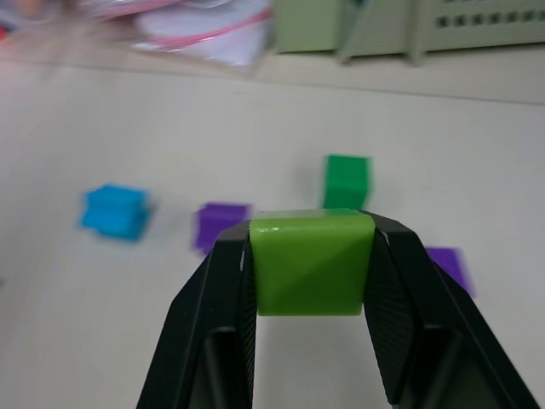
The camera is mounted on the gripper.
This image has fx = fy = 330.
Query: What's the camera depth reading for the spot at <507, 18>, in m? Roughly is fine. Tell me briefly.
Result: Depth: 0.34 metres.
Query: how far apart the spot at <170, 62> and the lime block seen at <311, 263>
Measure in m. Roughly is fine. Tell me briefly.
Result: approx 0.34 metres
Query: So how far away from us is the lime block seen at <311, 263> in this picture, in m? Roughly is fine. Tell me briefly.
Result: Approximately 0.08 metres.
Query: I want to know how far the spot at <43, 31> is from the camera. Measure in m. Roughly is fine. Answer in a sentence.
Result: The depth is 0.40 metres.
